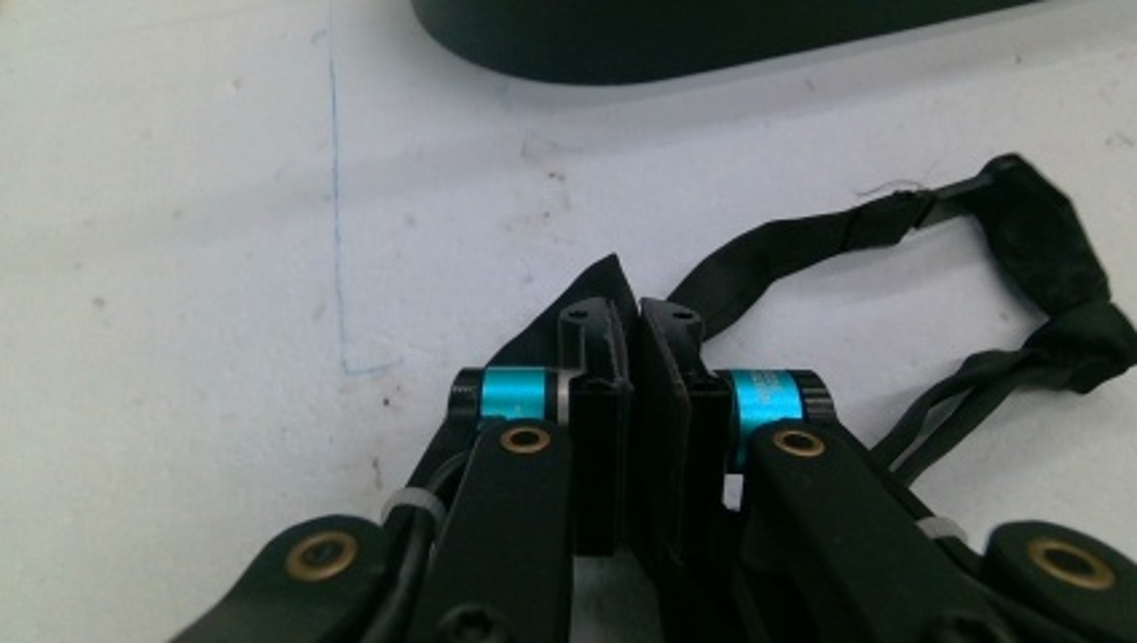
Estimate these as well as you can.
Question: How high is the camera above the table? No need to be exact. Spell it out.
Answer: one hundred thirteen millimetres

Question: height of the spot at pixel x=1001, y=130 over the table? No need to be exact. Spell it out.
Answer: zero millimetres

